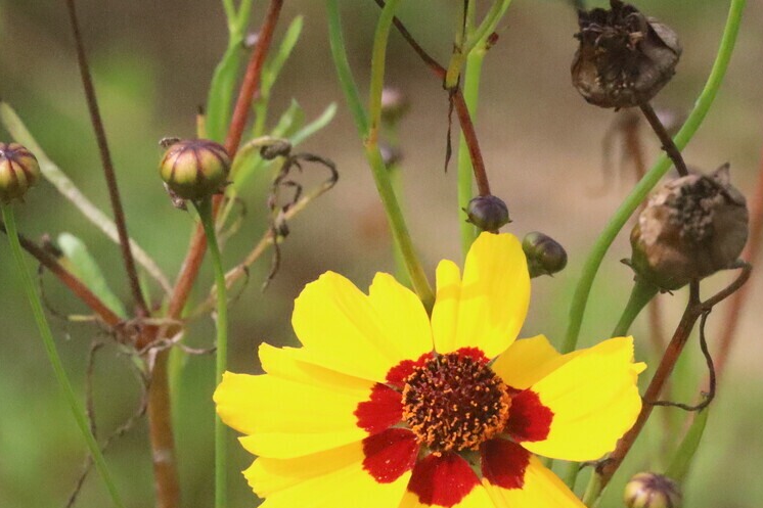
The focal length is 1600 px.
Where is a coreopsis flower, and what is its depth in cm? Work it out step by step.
Pixel: (432, 430)
Edge pixels: (218, 405), (611, 446)
Size in the image = sqrt((611 - 218)^2 + (446 - 405)^2) = 395 px
Real size: about 3.0 cm
Distance = focal length * real size / size in the image = 1600 * 3.0 / 395 = 12.2 cm
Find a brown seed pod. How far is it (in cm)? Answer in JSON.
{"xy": [689, 229], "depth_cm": 10.8}
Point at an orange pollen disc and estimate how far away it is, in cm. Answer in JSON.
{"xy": [454, 402], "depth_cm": 12.5}
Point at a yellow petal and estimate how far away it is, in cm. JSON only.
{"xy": [318, 502], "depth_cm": 12.1}
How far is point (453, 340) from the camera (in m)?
0.124
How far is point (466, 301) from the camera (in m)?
0.121
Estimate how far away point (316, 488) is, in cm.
12.2
